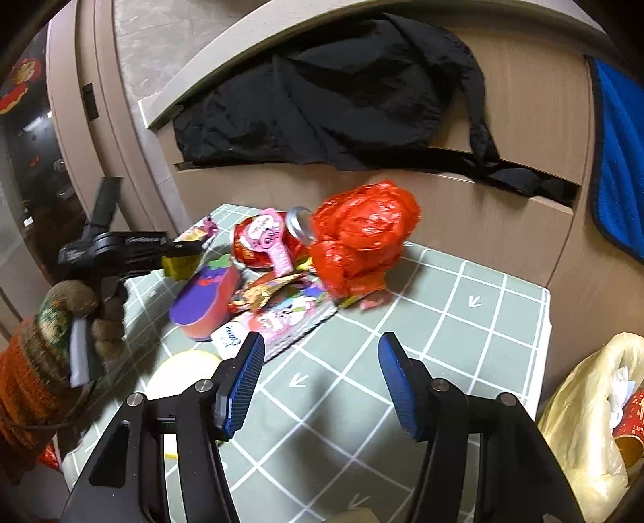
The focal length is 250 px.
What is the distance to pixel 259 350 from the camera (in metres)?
0.103

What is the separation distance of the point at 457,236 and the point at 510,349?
0.137m

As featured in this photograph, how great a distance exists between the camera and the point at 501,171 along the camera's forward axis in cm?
17.0

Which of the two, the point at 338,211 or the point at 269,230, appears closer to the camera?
the point at 338,211

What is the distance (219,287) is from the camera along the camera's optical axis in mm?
248

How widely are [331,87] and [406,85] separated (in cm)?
8.8

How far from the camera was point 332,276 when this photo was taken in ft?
0.659

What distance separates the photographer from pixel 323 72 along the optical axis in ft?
0.668

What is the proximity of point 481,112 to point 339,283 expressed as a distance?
0.189 meters

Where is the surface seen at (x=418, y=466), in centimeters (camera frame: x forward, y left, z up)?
(11.7, -6.5, -12.9)

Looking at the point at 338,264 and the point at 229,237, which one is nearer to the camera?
the point at 338,264

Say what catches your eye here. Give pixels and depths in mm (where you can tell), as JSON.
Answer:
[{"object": "yellowish plastic bag", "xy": [591, 422]}, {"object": "pink watch", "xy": [273, 241], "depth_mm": 269}, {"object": "colourful printed packet", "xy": [290, 309], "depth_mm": 211}, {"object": "table", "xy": [463, 342], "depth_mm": 180}, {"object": "purple eggplant-shaped box", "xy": [205, 297], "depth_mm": 238}, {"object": "black garment", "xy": [322, 100], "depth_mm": 232}]

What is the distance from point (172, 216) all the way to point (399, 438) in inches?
33.80

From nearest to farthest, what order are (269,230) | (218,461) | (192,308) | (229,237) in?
(218,461) < (192,308) < (269,230) < (229,237)

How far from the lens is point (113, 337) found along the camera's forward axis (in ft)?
0.591

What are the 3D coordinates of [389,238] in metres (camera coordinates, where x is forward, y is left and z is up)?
(0.162, -0.046, 0.023)

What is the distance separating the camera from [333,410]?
0.163 m

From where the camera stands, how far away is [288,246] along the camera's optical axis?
0.269m
